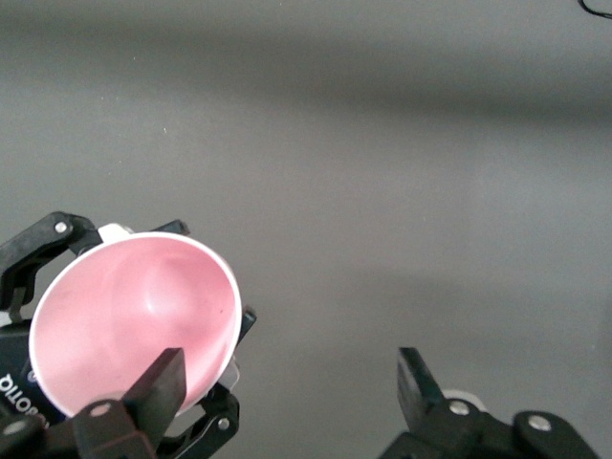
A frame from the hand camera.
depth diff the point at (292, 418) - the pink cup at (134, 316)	0.371 m
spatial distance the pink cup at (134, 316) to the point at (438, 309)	0.445 m
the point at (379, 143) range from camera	0.512 m
